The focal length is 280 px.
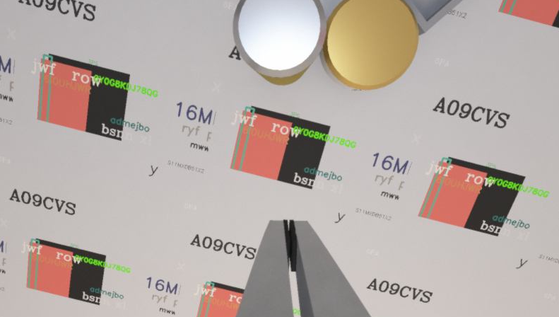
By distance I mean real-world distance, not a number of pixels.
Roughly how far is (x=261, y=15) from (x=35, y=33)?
0.279 meters

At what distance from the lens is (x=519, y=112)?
0.292 meters

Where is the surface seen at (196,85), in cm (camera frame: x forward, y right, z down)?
(29.2, -8.8, -7.6)

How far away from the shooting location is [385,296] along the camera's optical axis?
342mm

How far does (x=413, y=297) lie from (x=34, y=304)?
476 mm

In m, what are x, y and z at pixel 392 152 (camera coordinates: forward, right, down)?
(0.303, 0.121, -0.006)

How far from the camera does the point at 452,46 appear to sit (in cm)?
27.9

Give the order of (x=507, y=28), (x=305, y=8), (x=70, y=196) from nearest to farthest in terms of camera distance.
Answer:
(x=305, y=8), (x=507, y=28), (x=70, y=196)

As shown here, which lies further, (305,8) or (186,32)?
(186,32)

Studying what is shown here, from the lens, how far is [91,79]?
29.3 cm

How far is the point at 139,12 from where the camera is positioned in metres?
0.278

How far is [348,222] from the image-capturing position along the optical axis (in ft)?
1.056

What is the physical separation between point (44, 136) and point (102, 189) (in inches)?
3.31

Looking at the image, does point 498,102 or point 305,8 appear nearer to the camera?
point 305,8

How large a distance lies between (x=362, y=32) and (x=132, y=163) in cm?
27.2

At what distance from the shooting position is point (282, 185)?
314 millimetres

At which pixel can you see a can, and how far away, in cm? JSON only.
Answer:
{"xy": [279, 31], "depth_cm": 15.4}

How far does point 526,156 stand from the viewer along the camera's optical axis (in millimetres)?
301
